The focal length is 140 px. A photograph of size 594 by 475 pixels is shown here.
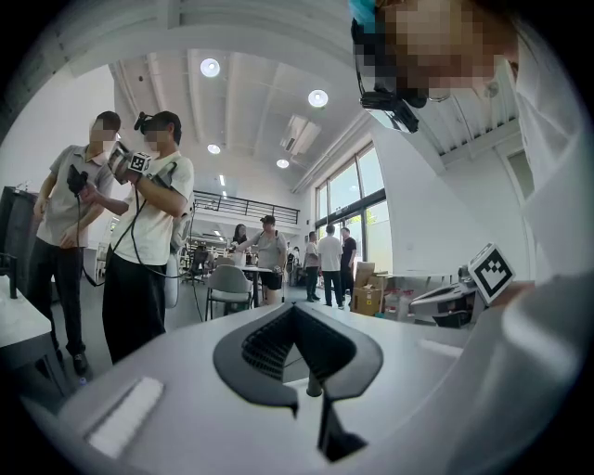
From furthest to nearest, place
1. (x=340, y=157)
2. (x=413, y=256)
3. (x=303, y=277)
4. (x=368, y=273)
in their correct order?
(x=303, y=277), (x=340, y=157), (x=368, y=273), (x=413, y=256)

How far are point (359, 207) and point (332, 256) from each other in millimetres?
2231

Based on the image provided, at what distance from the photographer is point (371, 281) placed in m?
2.508

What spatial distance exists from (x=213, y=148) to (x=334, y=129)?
4700 millimetres

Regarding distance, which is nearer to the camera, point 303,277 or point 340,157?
point 340,157

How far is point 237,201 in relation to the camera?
6.225 m

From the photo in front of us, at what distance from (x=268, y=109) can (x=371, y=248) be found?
585.2 cm

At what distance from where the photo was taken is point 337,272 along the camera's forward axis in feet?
8.628

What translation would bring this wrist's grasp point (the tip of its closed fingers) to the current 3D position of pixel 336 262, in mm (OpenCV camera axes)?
(811, 465, 2542)

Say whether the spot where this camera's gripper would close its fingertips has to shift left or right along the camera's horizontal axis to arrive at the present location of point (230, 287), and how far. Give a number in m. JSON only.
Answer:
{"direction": "left", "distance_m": 0.643}

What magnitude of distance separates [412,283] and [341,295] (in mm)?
1343

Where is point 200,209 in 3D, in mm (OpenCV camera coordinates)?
(-3926, -1114, 5203)

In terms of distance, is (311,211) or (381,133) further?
(311,211)

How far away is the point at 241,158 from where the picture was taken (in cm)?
623.1

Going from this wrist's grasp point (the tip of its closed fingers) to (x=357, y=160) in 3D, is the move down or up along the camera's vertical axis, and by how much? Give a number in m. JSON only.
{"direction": "up", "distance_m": 2.666}

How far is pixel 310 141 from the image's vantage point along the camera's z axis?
15.393ft

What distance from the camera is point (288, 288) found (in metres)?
4.768

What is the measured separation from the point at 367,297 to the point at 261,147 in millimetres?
7017

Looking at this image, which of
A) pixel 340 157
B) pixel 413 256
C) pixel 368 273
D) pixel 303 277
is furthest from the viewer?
pixel 303 277

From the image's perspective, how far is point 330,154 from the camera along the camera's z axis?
4920mm

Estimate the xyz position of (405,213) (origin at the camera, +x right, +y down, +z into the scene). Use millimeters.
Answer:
(2229, -441, 2384)

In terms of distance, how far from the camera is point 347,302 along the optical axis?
9.435 ft

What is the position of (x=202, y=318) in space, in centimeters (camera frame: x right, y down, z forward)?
(-123.7, 112.4, 153.1)

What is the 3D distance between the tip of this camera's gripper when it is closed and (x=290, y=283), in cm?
574.4

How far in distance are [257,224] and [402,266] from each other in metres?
5.546

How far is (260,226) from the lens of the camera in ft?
20.586

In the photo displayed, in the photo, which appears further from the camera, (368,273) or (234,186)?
(234,186)
